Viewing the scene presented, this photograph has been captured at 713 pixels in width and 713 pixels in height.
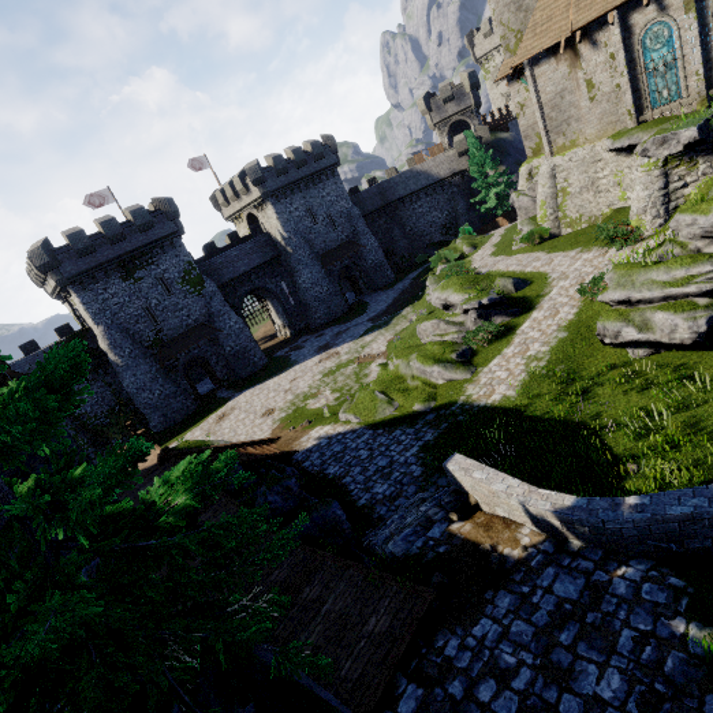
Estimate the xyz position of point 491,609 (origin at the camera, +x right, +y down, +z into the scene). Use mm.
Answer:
(2162, 4081, 6947)

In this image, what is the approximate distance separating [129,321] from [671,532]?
3881 cm

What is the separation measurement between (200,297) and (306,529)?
1313 inches

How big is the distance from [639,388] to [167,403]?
34869mm

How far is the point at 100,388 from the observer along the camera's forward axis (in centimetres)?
3811

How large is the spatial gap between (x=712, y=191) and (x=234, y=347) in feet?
118

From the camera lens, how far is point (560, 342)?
17003 millimetres

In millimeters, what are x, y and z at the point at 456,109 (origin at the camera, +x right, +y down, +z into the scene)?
(11656, -28692, 51691)

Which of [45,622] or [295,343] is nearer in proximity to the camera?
[45,622]

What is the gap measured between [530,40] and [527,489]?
27790 mm

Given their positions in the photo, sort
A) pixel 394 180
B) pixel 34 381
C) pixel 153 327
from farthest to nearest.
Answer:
pixel 394 180 > pixel 153 327 > pixel 34 381

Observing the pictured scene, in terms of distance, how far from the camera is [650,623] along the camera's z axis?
5825 millimetres

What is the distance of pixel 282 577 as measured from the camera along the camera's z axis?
948cm

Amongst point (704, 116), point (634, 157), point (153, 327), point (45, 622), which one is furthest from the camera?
point (153, 327)

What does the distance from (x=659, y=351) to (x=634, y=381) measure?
1751mm

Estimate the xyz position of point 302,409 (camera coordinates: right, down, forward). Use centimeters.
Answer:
(-349, 339, 2805)

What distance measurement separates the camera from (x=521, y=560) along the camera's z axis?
296 inches

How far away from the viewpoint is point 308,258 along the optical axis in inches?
1826

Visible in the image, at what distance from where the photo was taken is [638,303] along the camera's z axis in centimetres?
1414

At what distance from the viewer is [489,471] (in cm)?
886

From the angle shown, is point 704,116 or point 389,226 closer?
point 704,116

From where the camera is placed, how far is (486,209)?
4873cm

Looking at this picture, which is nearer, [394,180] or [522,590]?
[522,590]
